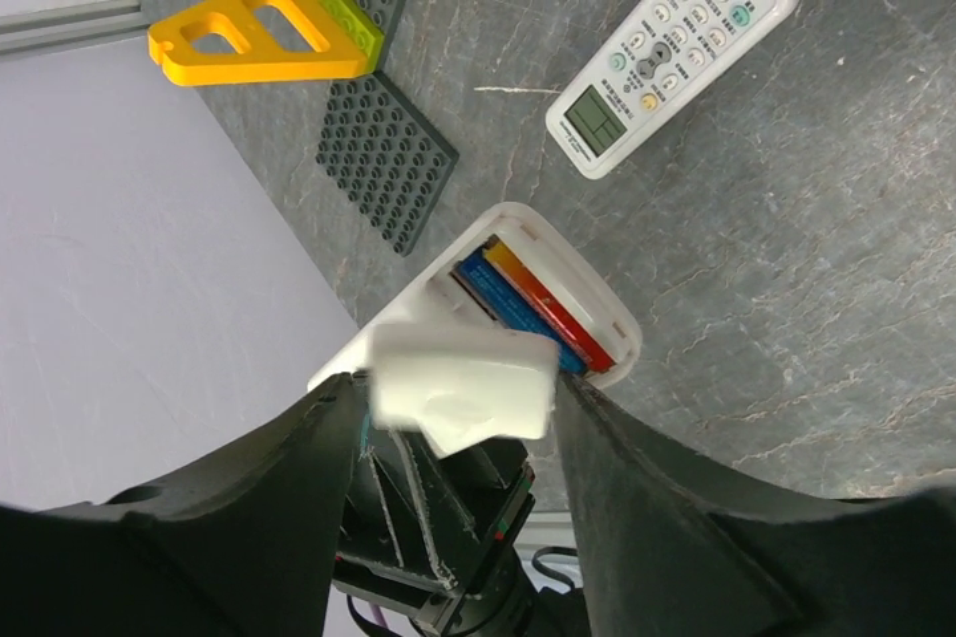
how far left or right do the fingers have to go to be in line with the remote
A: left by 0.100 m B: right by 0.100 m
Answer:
B
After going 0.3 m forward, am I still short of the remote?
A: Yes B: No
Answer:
B
